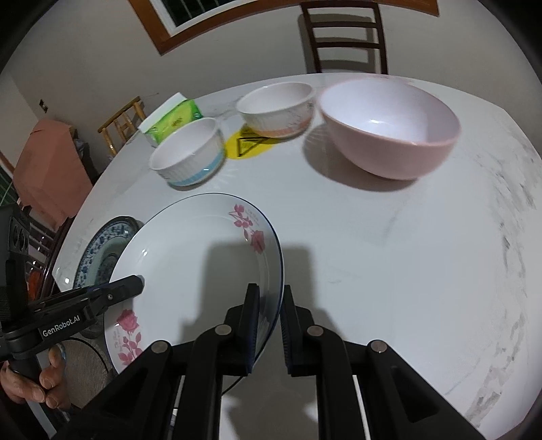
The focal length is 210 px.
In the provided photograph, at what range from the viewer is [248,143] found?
305 millimetres

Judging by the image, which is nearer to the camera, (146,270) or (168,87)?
(146,270)

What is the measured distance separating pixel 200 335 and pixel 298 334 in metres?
0.039

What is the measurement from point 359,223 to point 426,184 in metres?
0.105

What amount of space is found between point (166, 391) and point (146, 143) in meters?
0.627

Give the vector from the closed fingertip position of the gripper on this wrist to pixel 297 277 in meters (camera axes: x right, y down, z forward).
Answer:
(0.025, 0.001, 0.048)

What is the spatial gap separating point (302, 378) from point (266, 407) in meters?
0.039

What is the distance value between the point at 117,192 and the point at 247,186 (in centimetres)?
35.7

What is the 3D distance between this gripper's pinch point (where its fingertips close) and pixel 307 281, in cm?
5.5

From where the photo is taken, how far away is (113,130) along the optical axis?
1264mm

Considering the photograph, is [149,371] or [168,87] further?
[168,87]

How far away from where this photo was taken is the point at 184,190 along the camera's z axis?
0.959 ft

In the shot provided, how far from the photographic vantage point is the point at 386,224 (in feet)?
0.576

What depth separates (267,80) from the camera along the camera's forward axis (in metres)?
0.467

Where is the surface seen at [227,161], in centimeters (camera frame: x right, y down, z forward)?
(-6.1, -10.9, 29.5)

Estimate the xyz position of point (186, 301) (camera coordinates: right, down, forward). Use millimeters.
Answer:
(-65, 54, 152)

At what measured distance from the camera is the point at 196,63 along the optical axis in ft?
2.765

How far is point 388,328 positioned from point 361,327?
0.073 ft

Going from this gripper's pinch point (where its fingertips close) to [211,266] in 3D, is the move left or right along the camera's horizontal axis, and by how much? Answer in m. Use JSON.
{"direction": "left", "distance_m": 0.046}

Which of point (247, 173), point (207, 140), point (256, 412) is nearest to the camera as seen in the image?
point (256, 412)

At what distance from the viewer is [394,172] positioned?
0.152m

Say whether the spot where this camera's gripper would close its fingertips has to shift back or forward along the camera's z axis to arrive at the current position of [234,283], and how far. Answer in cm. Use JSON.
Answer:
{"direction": "forward", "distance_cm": 2.0}

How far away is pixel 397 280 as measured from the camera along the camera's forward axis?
0.484 ft

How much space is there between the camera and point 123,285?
0.146m

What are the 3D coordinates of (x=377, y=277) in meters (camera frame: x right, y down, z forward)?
(0.092, 0.037, 0.155)

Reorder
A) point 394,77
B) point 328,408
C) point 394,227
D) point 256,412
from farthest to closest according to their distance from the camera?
point 394,77, point 394,227, point 256,412, point 328,408
